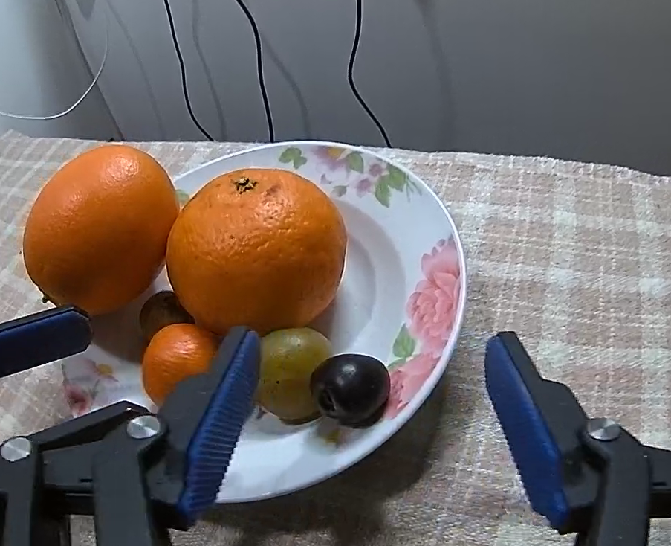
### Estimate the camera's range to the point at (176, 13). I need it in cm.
approx. 44.0 centimeters

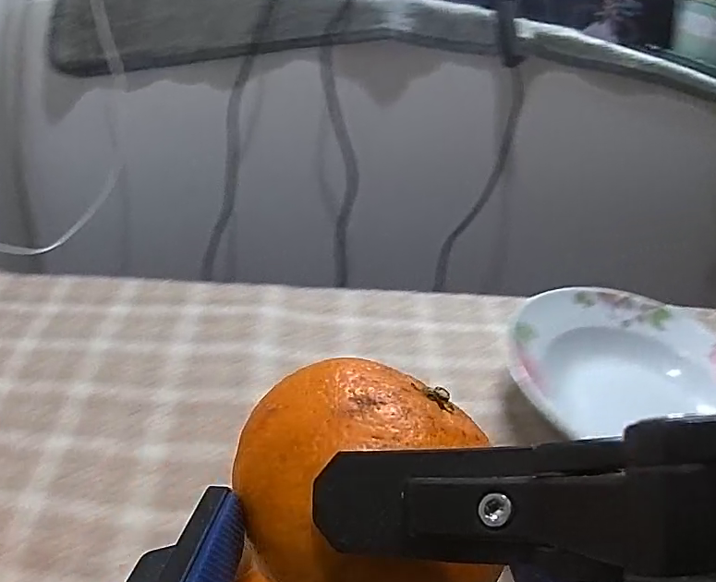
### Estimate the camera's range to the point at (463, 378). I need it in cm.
approx. 31.7 centimeters

